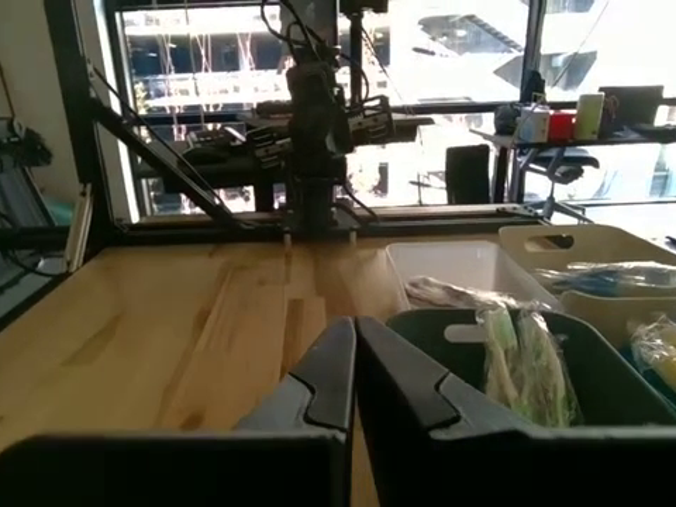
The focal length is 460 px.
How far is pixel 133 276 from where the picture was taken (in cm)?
61.7

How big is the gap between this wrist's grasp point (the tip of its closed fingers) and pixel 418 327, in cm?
23.7

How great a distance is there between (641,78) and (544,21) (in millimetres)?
827

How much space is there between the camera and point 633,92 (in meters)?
2.35

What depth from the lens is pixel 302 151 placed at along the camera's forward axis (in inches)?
21.75

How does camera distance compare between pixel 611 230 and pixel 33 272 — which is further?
pixel 33 272

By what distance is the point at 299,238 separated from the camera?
747 mm

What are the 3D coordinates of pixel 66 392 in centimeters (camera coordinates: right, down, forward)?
(-23.5, 12.0, 38.0)

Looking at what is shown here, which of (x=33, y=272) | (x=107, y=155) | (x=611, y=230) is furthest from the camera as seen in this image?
(x=107, y=155)

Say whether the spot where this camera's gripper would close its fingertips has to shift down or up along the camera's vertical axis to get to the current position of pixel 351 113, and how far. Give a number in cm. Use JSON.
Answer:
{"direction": "up", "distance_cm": 19.3}

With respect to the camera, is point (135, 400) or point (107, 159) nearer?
point (135, 400)

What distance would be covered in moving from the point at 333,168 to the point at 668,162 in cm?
376.4

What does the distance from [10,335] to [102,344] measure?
11.1cm

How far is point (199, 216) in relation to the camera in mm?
827

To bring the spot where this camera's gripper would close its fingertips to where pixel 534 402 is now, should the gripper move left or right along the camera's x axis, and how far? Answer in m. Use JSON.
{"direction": "right", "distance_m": 0.113}

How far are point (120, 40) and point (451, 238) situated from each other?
340.5 cm

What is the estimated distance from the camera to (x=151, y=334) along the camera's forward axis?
471 millimetres

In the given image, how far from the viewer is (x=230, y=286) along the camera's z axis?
584 mm

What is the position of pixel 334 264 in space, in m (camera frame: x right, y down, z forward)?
(-0.006, 0.015, 0.653)

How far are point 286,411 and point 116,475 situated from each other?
30mm

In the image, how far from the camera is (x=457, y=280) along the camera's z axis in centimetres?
52.9

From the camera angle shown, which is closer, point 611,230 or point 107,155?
point 611,230

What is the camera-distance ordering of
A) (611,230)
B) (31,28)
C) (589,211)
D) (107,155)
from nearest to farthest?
(611,230) < (107,155) < (31,28) < (589,211)

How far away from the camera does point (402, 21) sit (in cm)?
328.6

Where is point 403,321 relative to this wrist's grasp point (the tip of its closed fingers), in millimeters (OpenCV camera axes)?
(42, 32, 224)

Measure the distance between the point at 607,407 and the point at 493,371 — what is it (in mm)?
68

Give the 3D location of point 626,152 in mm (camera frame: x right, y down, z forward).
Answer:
(2143, -751, 3466)
